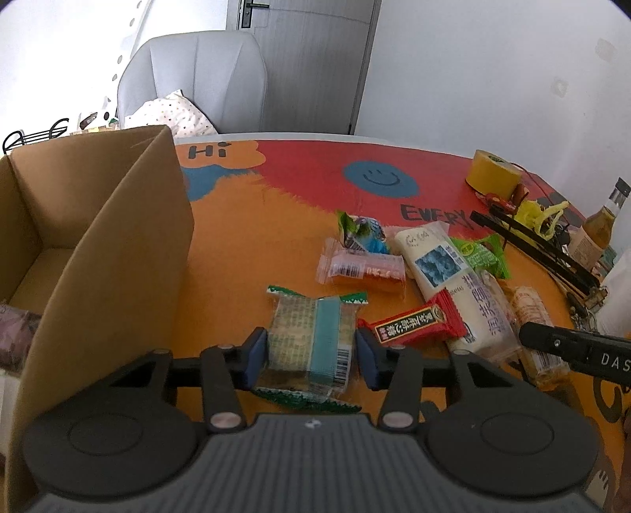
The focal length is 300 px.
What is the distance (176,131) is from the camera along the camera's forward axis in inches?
28.25

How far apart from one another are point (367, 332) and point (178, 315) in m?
0.120

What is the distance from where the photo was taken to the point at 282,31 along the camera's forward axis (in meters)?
1.291

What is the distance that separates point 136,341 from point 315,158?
316 millimetres

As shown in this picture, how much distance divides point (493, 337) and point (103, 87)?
1.951m

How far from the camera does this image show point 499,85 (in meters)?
0.657

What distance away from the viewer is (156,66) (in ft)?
2.138

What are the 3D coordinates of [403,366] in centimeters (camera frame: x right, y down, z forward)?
(2.9, 3.2, 8.8)

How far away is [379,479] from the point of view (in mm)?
41

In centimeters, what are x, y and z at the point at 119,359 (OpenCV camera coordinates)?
(-6.6, 3.2, 8.1)

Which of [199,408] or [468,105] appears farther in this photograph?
[468,105]

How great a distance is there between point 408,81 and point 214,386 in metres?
1.496

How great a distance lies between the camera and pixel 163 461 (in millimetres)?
42

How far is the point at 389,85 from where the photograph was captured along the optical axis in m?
1.330

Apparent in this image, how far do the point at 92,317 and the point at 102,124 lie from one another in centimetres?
181.3

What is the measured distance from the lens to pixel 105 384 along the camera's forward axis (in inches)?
2.56

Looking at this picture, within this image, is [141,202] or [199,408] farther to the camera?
[199,408]

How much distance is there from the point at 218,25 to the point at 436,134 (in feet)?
4.340

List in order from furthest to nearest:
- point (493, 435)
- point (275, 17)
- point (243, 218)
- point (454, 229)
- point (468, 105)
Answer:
point (275, 17), point (468, 105), point (454, 229), point (243, 218), point (493, 435)

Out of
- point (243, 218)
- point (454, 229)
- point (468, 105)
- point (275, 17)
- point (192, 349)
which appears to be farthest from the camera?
point (275, 17)

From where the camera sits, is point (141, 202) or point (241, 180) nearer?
point (141, 202)

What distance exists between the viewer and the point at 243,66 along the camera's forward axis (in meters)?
0.709

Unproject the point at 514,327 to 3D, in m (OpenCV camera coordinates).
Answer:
(0.146, 0.045, 0.173)
